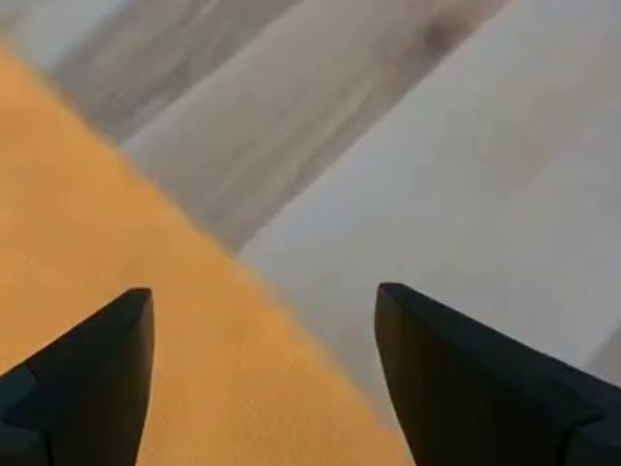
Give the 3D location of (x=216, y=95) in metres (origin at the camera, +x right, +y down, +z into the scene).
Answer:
(-0.028, -0.040, 0.169)

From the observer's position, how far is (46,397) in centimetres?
6.2

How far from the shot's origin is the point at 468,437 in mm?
80

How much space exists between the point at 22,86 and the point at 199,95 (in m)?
0.050

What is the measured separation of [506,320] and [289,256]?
63 millimetres

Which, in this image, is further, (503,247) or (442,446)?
(503,247)

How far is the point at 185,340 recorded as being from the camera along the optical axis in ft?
0.491

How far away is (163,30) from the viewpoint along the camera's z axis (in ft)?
0.555

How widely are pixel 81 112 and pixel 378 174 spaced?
0.285 feet

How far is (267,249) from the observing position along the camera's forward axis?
162 millimetres

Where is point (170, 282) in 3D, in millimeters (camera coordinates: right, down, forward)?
(-37, 13, 152)

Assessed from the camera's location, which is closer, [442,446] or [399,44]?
[442,446]

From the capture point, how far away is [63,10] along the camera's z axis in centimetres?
16.2

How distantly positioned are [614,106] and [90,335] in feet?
0.602

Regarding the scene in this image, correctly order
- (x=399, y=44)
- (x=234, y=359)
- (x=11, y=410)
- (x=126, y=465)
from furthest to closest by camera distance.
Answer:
(x=399, y=44) > (x=234, y=359) > (x=126, y=465) > (x=11, y=410)

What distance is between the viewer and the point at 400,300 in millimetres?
101

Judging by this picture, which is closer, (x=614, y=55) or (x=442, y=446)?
(x=442, y=446)

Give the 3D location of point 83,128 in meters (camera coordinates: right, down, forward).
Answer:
(-0.063, -0.029, 0.155)

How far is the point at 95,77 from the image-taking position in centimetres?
16.0

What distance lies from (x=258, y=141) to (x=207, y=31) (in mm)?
38

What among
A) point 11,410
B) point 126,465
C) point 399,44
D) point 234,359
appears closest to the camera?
point 11,410

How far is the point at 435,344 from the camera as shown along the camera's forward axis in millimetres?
87

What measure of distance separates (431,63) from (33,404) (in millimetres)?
162
